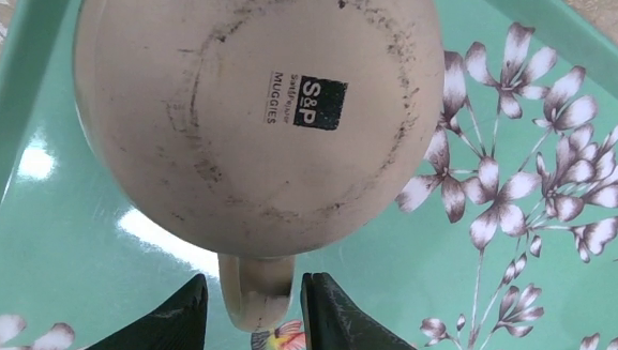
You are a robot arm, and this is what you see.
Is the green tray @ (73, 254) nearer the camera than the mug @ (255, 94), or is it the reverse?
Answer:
the mug
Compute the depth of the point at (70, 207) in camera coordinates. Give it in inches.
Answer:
6.9 inches
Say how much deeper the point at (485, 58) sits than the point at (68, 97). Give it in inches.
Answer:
2.0 inches
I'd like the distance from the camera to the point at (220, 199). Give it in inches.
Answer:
3.9 inches
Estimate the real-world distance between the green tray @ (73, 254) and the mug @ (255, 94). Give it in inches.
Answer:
5.2 inches
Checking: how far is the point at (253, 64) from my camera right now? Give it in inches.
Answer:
3.6 inches
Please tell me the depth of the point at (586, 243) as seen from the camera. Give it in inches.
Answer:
10.9 inches
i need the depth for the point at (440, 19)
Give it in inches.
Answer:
7.9 inches
